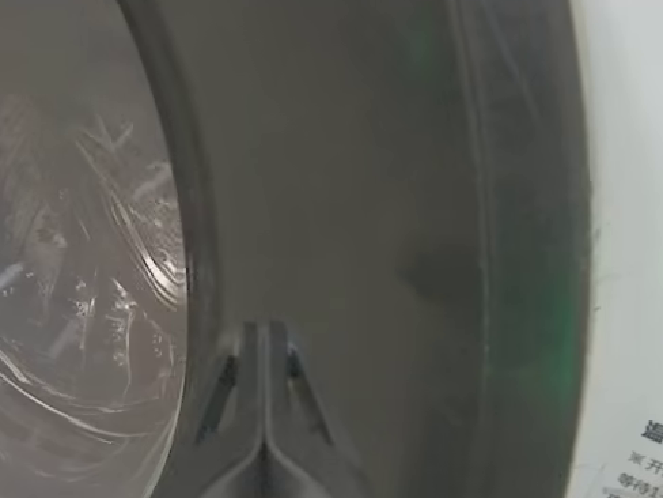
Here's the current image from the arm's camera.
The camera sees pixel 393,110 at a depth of 4 in.
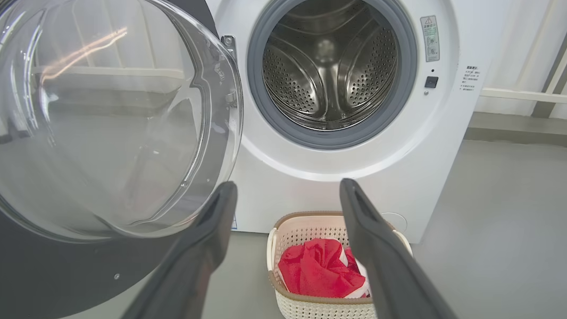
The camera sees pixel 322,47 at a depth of 31 in.
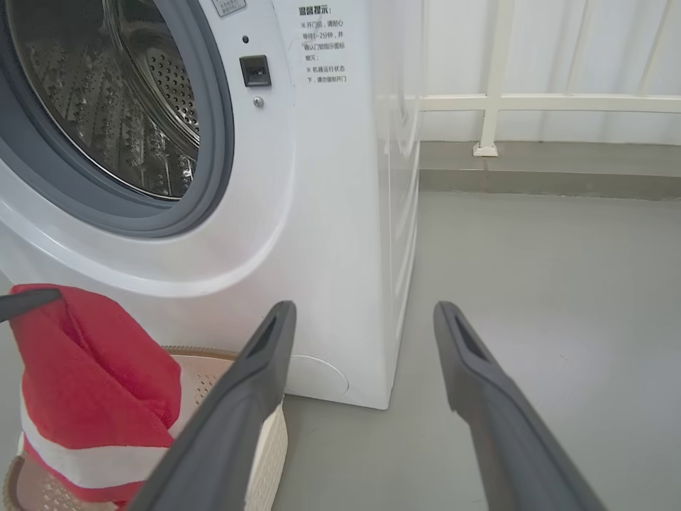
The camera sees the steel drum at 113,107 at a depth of 22 in.
